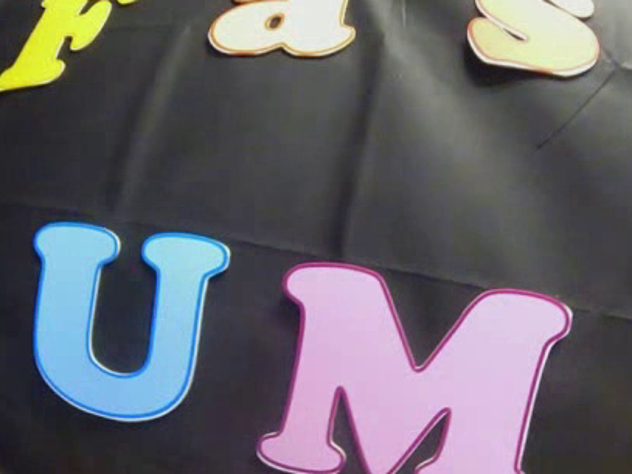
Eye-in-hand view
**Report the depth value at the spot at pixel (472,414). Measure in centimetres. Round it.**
53

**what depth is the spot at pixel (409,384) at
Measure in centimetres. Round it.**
56

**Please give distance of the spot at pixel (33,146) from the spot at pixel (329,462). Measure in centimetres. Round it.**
71

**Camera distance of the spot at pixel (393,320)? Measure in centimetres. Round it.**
57

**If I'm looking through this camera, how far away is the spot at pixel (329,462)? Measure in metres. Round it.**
0.56

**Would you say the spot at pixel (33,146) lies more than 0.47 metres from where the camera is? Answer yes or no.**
yes

